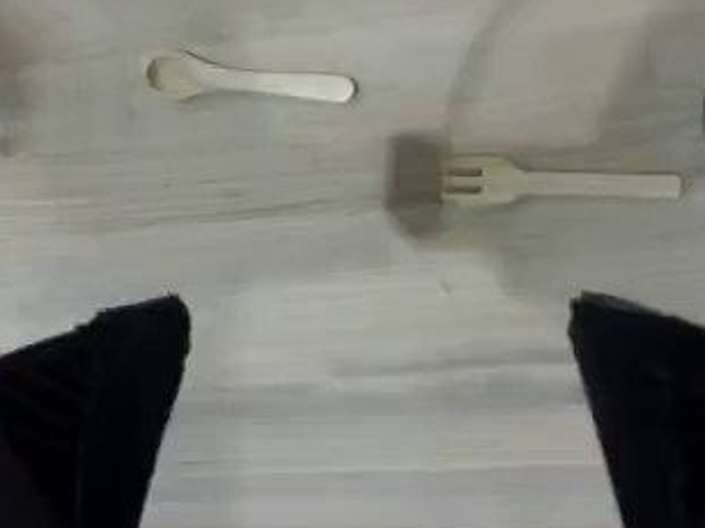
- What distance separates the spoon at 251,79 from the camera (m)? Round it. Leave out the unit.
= 0.42
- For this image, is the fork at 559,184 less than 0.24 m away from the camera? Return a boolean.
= False
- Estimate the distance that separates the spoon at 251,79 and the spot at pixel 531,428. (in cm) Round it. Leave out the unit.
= 23
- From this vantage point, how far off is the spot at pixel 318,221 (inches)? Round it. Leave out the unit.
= 17
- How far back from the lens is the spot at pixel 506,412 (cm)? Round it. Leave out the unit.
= 44
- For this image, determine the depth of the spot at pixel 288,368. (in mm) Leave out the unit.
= 458
